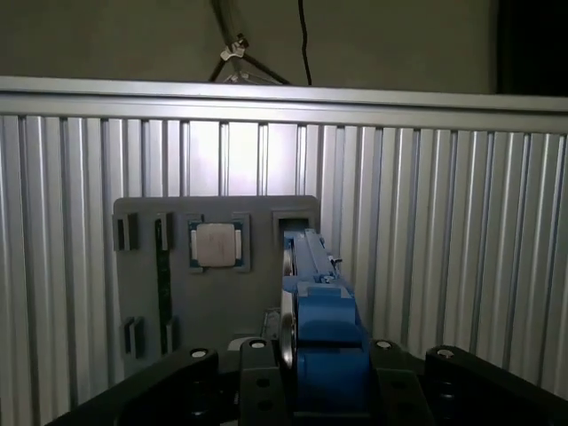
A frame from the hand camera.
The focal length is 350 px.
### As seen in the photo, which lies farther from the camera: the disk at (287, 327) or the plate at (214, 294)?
The plate, by depth.

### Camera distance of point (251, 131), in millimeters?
The camera is 348 millimeters from point (251, 131).

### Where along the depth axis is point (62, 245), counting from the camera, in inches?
It's roughly 13.9 inches from the lens.

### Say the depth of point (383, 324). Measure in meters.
0.374 meters or so.

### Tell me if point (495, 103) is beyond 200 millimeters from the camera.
Yes

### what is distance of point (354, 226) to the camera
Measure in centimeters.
36.4 centimeters, roughly.

